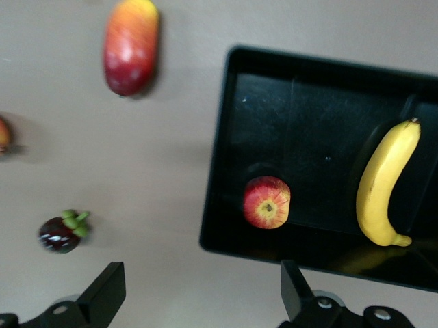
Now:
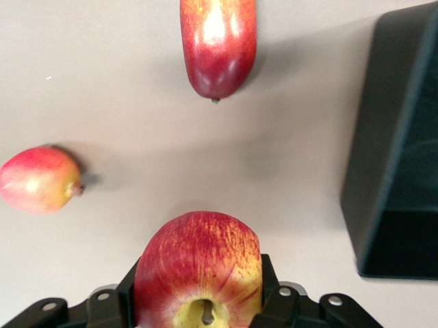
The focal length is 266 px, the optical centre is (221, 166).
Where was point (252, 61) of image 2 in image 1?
[150, 75]
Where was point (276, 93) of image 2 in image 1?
[172, 106]
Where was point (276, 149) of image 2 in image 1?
[169, 151]
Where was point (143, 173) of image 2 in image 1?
[63, 152]
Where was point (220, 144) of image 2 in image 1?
[127, 138]
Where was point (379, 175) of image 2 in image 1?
[213, 161]
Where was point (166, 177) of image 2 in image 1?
[81, 159]
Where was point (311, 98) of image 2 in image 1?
[196, 115]
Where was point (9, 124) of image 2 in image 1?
out of view
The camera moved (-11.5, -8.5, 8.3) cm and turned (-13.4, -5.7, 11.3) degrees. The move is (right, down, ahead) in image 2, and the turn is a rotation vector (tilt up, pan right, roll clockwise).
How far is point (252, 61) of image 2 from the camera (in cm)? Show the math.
In image 1: (150, 75)
Lens distortion: small
Corrected for the turn = (150, 75) rotated by (13.4, 5.7, -11.3) degrees = (147, 17)
Disparity in x = 147 - 252 = -105 px
Pixels from centre = 147 - 221 = -74 px
Depth = (focal length * move right - pixels from centre * move ahead) / disparity = (266 * (-11.5) - (-74) * 8.3) / (-105) = (-3059 - (-614.2)) / (-105) = -2444.8 / (-105) = 23.3 cm
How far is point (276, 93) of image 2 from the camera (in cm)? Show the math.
In image 1: (172, 106)
Lens distortion: small
Corrected for the turn = (172, 106) rotated by (13.4, 5.7, -11.3) degrees = (178, 47)
Disparity in x = 178 - 276 = -98 px
Pixels from centre = 178 - 221 = -43 px
Depth = (focal length * move right - pixels from centre * move ahead) / disparity = (266 * (-11.5) - (-43) * 8.3) / (-98) = (-3059 - (-356.9)) / (-98) = -2702.1 / (-98) = 27.6 cm
